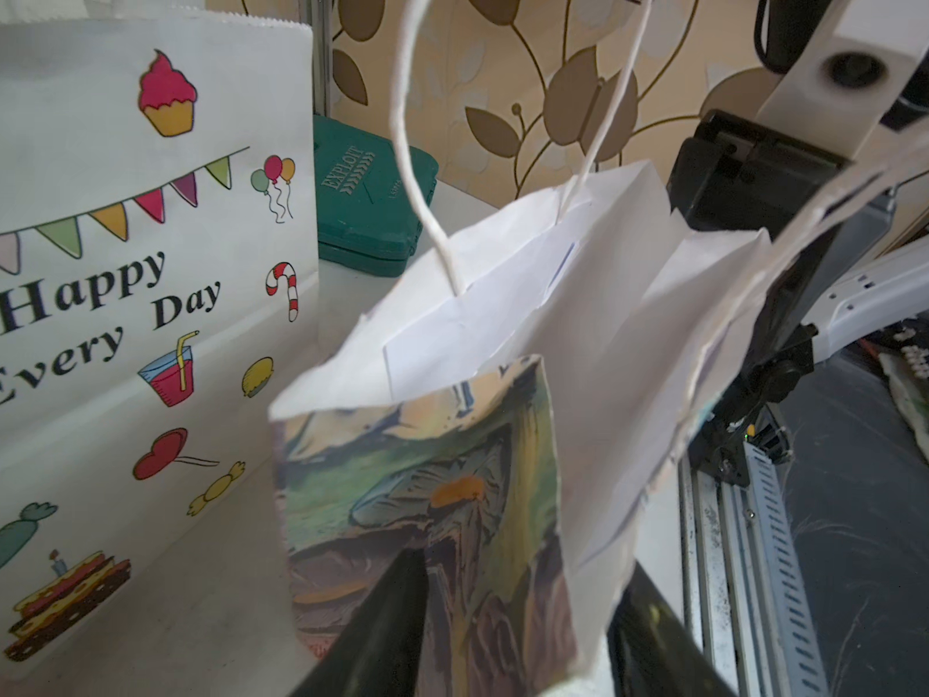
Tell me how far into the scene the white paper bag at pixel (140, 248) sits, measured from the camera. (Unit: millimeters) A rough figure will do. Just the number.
155
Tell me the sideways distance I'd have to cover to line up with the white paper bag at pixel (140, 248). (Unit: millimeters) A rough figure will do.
left 150
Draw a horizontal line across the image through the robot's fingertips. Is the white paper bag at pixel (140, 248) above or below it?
above
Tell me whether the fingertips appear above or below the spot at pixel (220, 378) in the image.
below
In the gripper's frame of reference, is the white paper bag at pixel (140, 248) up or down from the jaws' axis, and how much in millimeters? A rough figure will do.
up 51
